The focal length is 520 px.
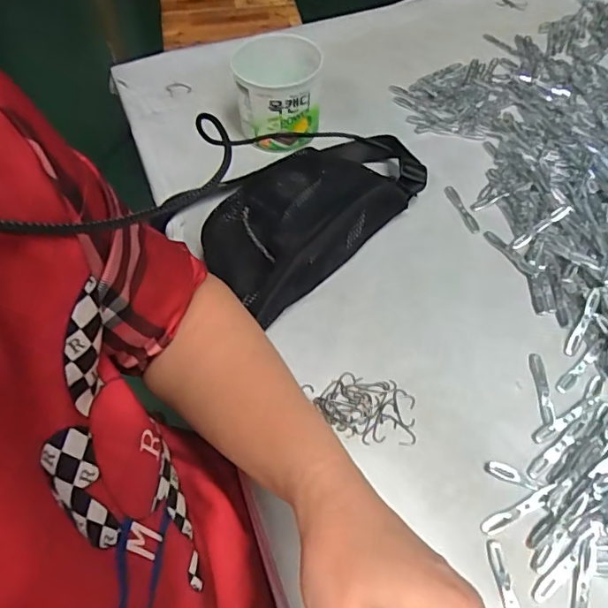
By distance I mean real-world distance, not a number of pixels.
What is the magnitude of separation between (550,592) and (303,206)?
1.162 ft

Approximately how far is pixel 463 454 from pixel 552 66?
0.572 meters

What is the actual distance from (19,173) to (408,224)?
41.5 cm

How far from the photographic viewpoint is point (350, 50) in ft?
2.401

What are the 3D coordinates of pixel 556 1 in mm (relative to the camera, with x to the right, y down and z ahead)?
(394, -473, 810)

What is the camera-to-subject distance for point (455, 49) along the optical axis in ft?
2.472

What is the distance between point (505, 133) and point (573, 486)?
1.385 ft

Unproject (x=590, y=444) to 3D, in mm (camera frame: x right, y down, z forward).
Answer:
(227, 111, 411)

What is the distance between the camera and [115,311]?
0.279 meters

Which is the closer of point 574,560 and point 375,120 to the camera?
point 574,560

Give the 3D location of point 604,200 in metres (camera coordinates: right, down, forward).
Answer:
(0.315, -0.109, 0.543)

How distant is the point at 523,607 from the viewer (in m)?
0.355

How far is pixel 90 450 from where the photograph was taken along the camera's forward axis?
9.81 inches

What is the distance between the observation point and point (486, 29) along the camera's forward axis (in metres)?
0.777

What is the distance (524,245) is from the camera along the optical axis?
1.723 feet

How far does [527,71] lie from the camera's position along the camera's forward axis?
693mm

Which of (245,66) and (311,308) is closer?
(311,308)

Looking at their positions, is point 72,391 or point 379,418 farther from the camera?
point 379,418

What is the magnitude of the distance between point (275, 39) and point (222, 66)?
10.9 cm

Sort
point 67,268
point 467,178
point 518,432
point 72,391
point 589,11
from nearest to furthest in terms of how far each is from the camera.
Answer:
point 67,268 → point 72,391 → point 518,432 → point 467,178 → point 589,11

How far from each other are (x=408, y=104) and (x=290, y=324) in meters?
0.356

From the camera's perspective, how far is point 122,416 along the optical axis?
27.2 cm

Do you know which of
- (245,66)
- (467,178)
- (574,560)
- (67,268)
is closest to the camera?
(67,268)
